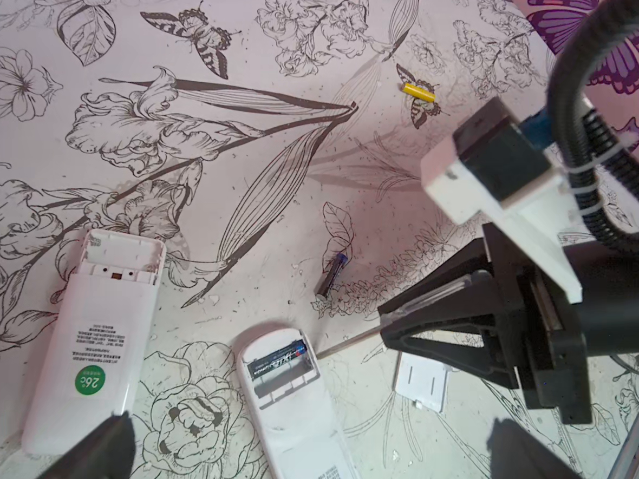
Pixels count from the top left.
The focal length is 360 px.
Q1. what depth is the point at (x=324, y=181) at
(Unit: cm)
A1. 35.4

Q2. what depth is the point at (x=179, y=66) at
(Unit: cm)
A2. 33.6

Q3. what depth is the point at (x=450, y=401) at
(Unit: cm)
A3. 32.4

